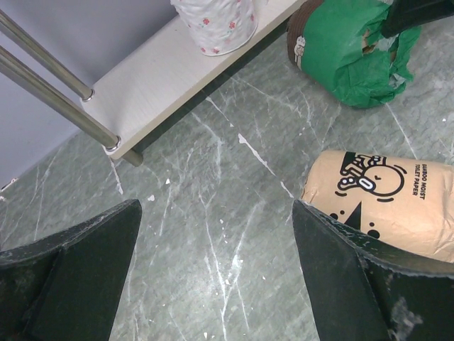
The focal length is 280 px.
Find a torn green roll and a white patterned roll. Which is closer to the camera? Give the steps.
Torn green roll: pixel (336, 42), depth ≈ 33.3 cm
White patterned roll: pixel (221, 25), depth ≈ 40.5 cm
Depths: 33.3 < 40.5
Answer: torn green roll
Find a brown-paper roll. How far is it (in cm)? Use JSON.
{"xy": [396, 199], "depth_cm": 24.1}
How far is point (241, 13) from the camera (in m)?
0.407
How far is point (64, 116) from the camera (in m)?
0.377
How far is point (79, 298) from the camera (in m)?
0.079
